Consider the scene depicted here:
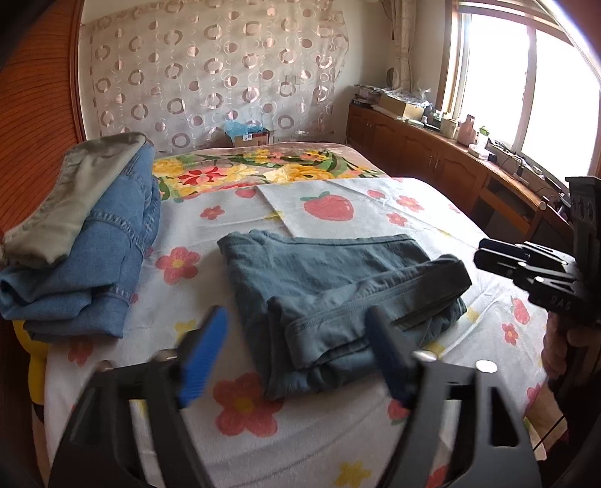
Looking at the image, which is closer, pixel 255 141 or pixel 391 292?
pixel 391 292

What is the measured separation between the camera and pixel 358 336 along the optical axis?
177 mm

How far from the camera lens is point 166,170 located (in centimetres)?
108.8

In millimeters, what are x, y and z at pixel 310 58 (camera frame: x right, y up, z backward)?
(149, 1735, -1519)

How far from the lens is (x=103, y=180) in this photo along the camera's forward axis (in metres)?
0.181

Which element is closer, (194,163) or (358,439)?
(358,439)

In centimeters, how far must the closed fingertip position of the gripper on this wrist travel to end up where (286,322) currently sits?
4.2

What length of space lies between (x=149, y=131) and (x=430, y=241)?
2.211 meters

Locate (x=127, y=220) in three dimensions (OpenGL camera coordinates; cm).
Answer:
(-17.1, 3.5, -19.4)

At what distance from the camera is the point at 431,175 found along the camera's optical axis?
1385 millimetres

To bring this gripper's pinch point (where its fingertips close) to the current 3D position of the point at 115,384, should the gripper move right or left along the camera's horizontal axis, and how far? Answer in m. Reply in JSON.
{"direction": "left", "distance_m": 0.063}

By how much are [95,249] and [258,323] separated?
0.544ft

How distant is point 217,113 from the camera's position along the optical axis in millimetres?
1691

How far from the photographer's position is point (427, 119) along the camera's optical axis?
1.484 meters

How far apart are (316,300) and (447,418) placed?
175mm

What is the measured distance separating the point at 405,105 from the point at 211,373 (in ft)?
6.597

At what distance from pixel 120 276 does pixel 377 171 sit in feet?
4.327

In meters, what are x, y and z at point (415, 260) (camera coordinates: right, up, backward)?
(0.156, -0.007, -0.271)

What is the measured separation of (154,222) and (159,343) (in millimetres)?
179

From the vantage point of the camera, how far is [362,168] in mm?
1217

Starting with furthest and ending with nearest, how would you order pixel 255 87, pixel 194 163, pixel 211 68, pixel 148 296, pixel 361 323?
pixel 255 87 → pixel 211 68 → pixel 194 163 → pixel 148 296 → pixel 361 323

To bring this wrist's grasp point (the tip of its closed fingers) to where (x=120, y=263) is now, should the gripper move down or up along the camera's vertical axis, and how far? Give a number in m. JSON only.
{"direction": "up", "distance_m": 0.026}

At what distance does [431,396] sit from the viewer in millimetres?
52

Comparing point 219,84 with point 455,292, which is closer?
point 455,292

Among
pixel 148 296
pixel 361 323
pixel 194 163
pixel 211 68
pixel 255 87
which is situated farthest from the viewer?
pixel 255 87

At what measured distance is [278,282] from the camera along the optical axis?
23.2cm

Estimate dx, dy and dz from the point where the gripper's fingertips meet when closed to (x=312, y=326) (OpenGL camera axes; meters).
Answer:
(0.014, -0.019, -0.038)
